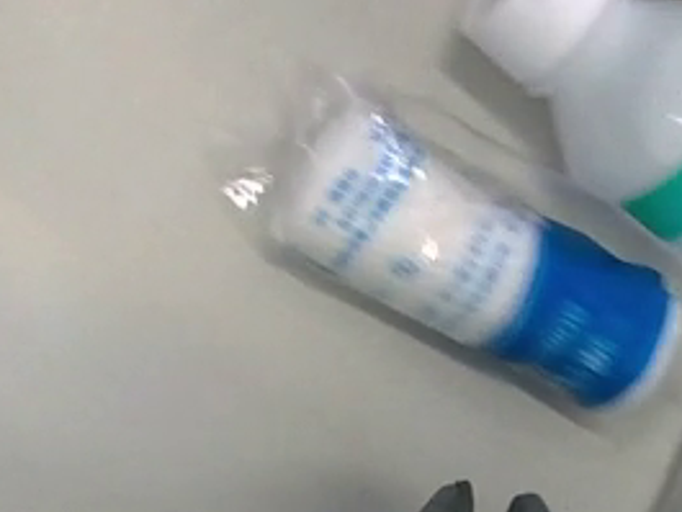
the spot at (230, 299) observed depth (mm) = 208
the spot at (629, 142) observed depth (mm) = 193
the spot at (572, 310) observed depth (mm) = 196
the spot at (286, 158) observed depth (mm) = 206
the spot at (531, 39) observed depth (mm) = 190
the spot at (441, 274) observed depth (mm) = 191
